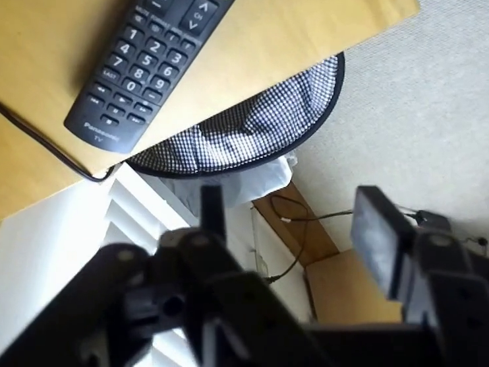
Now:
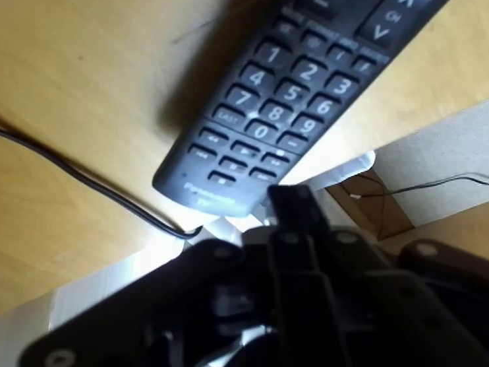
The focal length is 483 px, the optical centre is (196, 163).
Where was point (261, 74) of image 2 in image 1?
[127, 46]
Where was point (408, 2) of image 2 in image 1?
[204, 9]
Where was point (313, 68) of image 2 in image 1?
[157, 45]
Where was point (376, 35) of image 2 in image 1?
[190, 27]
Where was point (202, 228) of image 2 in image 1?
[109, 174]
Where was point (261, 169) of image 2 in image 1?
[134, 115]
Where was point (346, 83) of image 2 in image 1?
[178, 56]
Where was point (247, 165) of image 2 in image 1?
[125, 110]
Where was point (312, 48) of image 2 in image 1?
[155, 32]
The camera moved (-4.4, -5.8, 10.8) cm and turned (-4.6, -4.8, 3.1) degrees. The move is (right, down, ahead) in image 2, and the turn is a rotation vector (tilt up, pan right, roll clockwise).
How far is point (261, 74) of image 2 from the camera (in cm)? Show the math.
In image 1: (127, 46)
Lens distortion: small
Without the rotation = (127, 46) rotated by (4.6, 4.8, -3.1) degrees = (159, 8)
Shift in x = 159 − 261 = -102 px
Pixels from centre = 159 − 196 = -37 px
Depth = (focal length × move right − pixels from centre × move ahead) ÷ shift = (483 × (-4.4) − (-37) × 10.8) ÷ (-102) = (-2125.2 − (-399.6)) ÷ (-102) = -1725.6 ÷ (-102) = 16.9 cm
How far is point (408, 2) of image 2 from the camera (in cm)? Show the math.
In image 1: (204, 9)
Lens distortion: small
Without the rotation = (204, 9) rotated by (4.6, 4.8, -3.1) degrees = (236, -37)
Shift in x = 236 − 408 = -172 px
Pixels from centre = 236 − 196 = 40 px
Depth = (focal length × move right − pixels from centre × move ahead) ÷ shift = (483 × (-4.4) − 40 × 10.8) ÷ (-172) = (-2125.2 − 432) ÷ (-172) = -2557.2 ÷ (-172) = 14.9 cm
